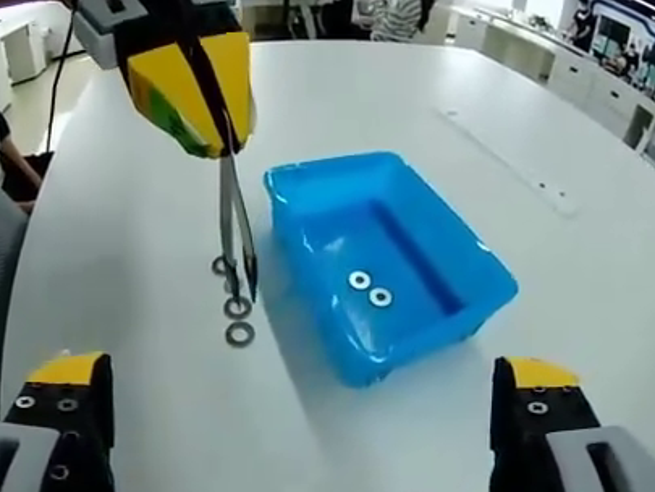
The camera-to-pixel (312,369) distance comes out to 20.4 cm.
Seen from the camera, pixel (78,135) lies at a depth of 36.3 cm.
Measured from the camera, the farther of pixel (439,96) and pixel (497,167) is pixel (439,96).
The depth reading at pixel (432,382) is 20.4 cm.
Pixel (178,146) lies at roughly 36.0 cm from the camera.
